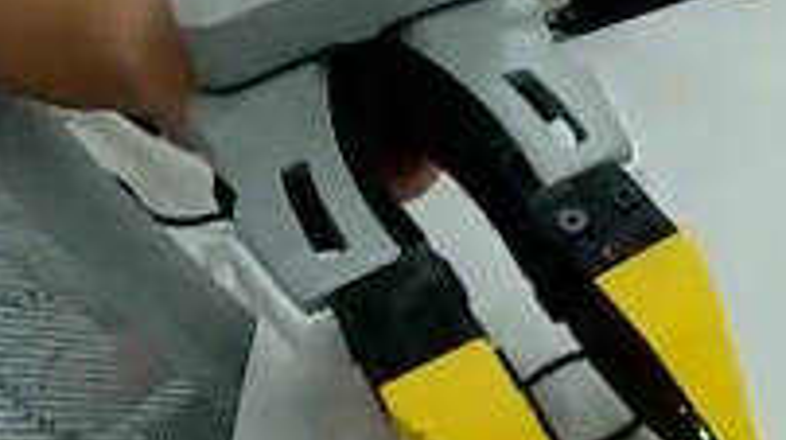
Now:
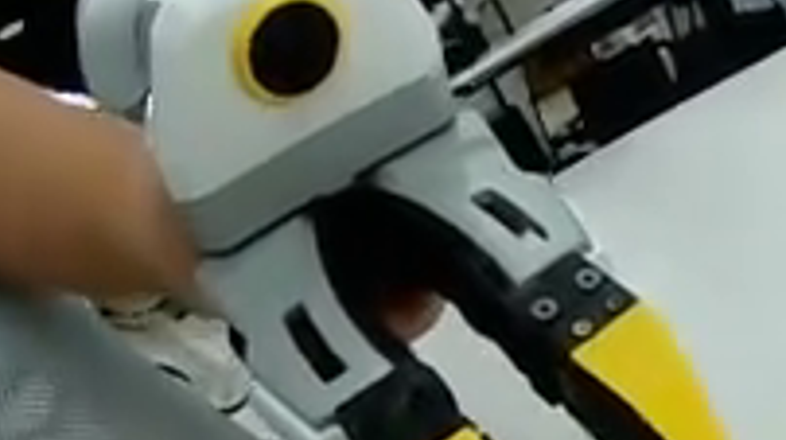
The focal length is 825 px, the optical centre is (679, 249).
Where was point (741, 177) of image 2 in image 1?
[732, 80]
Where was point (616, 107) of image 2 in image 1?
[606, 2]
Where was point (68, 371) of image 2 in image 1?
[8, 173]
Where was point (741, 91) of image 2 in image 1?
out of view
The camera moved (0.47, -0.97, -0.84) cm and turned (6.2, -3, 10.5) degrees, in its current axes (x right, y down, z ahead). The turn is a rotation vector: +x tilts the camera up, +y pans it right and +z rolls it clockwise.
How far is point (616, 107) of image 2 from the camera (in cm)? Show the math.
Match in image 1: (606, 2)
Lens distortion: too large to triangulate
Estimated depth ~ 347.3 cm
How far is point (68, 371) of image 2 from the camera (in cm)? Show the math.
Match in image 1: (8, 173)
Lens distortion: too large to triangulate
Estimated depth ~ 25.5 cm
